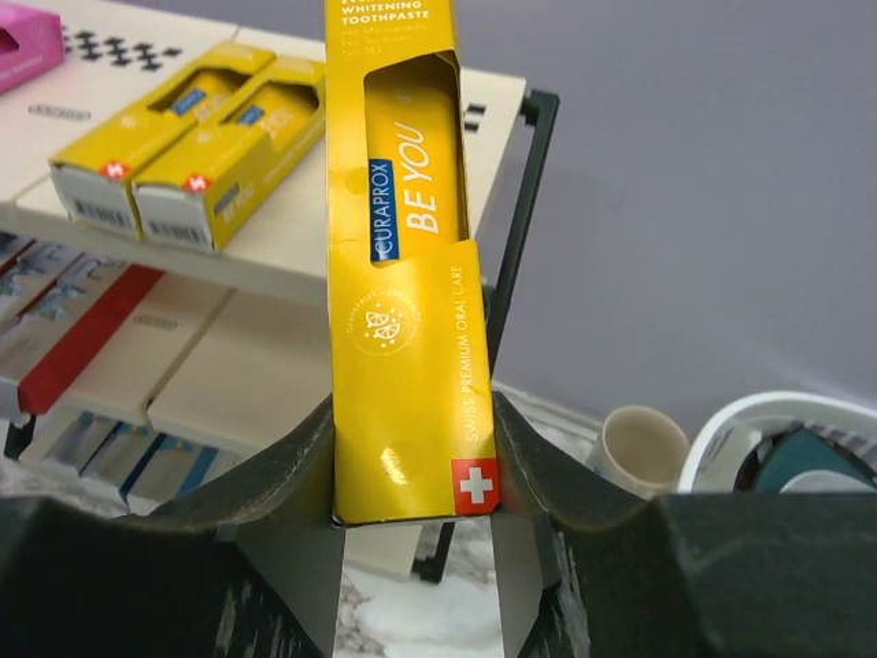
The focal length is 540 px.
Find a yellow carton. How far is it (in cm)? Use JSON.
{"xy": [415, 453], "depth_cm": 11.1}
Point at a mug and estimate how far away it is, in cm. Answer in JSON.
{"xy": [640, 451], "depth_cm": 58.7}
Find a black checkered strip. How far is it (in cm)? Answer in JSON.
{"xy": [124, 54], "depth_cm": 38.5}
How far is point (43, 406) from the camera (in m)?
0.406
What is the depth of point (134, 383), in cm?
43.7
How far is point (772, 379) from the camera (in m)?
0.592
